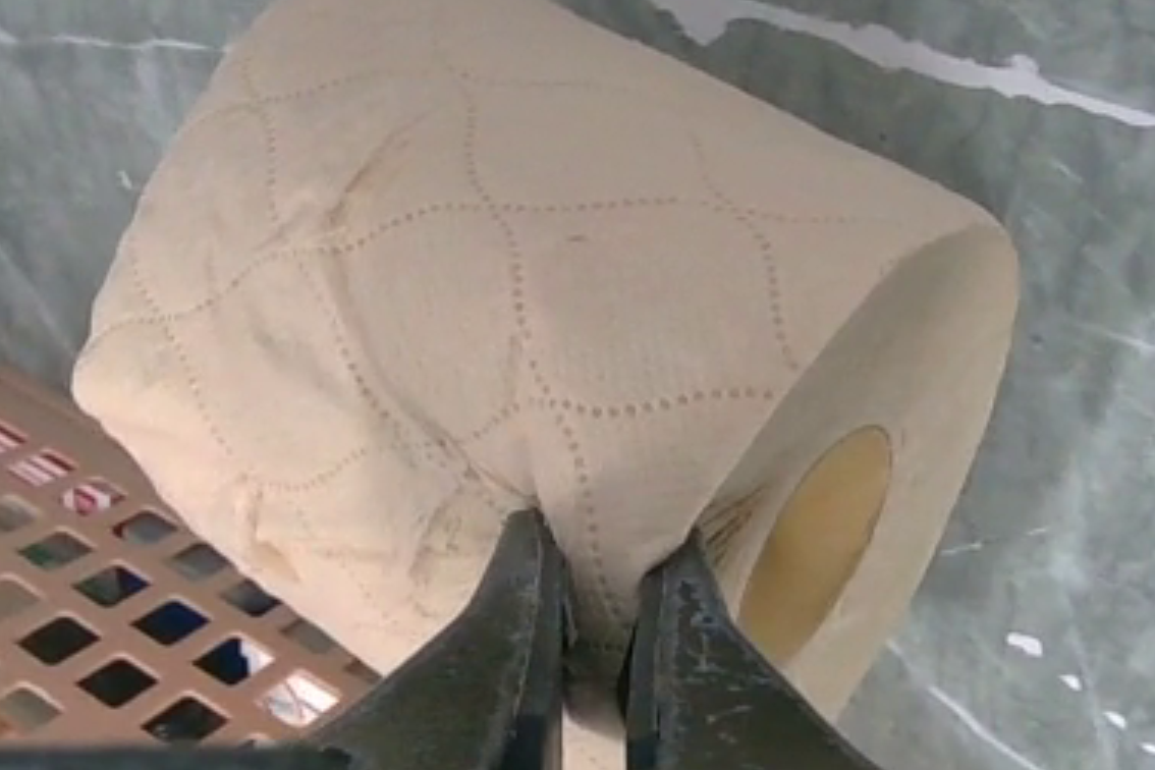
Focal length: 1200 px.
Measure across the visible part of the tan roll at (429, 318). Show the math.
True size: about 13.4 cm
Edges: (147, 183), (930, 557)
Size in pixels = sqrt((930 - 147)^2 + (557 - 183)^2) = 868 px
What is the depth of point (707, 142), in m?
0.15
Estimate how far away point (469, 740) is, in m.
0.08
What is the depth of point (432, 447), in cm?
14.0
